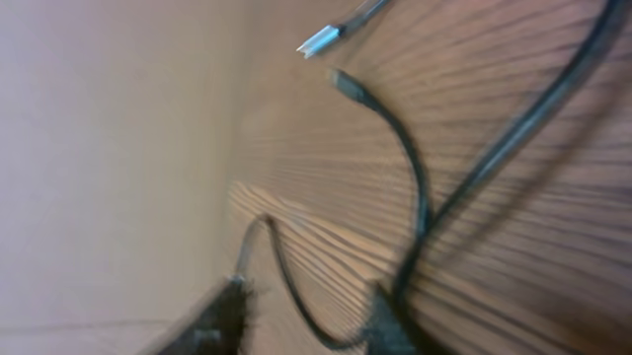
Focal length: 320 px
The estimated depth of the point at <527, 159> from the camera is 4.2 inches.
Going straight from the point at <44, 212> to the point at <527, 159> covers 20.8 inches.
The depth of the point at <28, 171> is 16.1 inches.
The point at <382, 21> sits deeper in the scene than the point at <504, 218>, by 3.2 inches.
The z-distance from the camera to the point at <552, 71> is 4.0 inches.
